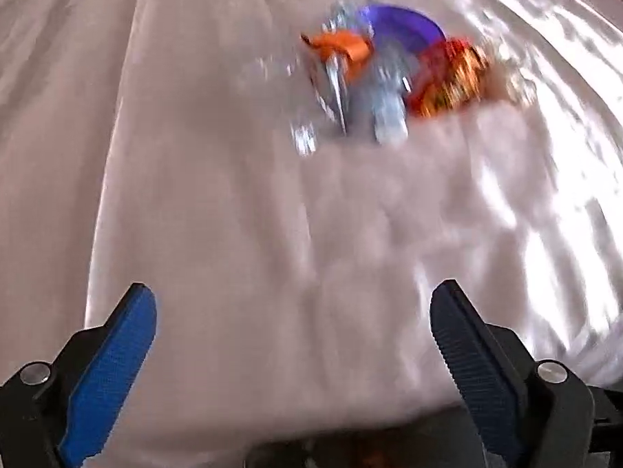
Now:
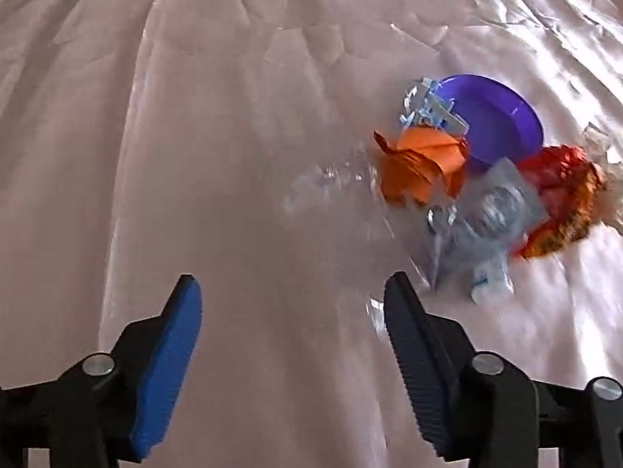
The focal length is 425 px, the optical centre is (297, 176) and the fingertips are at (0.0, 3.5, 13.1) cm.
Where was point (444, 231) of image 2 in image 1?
[345, 85]
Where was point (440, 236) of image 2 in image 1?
[341, 88]
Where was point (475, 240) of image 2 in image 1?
[370, 92]
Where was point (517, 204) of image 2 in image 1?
[399, 64]
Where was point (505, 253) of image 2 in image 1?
[399, 105]
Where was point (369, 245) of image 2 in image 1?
[304, 113]
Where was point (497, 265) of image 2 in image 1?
[390, 111]
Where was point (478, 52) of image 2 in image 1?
out of view
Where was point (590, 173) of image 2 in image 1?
[468, 50]
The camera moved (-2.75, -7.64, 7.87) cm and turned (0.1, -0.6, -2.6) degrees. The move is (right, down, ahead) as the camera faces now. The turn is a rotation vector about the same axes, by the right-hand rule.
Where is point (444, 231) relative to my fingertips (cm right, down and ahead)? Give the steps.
Same point in image 1: (345, 85)
Lens distortion: small
Corrected for the turn = (345, 85) rotated by (-0.1, 0.6, 2.6) degrees = (354, 88)
Shift in y = 88 − 231 = -143 px
Pixels from centre = 88 − 176 = -88 px
Depth = (focal length × move down − pixels from centre × move ahead) ÷ shift = (425 × (-7.64) − (-88) × 7.87) ÷ (-143) = (-3247 − (-692.56)) ÷ (-143) = -2554.44 ÷ (-143) = 17.9 cm
Right of the camera ≈ 6.5 cm
Down from the camera ≈ 2.5 cm
From the fingertips = (right, down, depth) − fingertips = (6.5, 2.5, 17.9) − (0.0, 3.5, 13.1) = (6.5, -1.0, 4.8) cm
Is that point where the fingertips would close? no
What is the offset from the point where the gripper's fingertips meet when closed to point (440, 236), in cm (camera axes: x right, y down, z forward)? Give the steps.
Same point in image 1: (341, 88)
Lens distortion: small
Corrected for the turn = (341, 88) rotated by (-0.1, 0.6, 2.6) degrees = (349, 91)
Shift in y = 91 − 236 = -145 px
Pixels from centre = 91 − 176 = -85 px
Depth = (focal length × move down − pixels from centre × move ahead) ÷ shift = (425 × (-7.64) − (-85) × 7.87) ÷ (-145) = (-3247 − (-668.95)) ÷ (-145) = -2578.05 ÷ (-145) = 17.8 cm
Right of the camera ≈ 6.3 cm
Down from the camera ≈ 2.7 cm
From the fingertips = (right, down, depth) − fingertips = (6.3, 2.7, 17.8) − (0.0, 3.5, 13.1) = (6.3, -0.8, 4.7) cm
Is that point where the fingertips would close? no
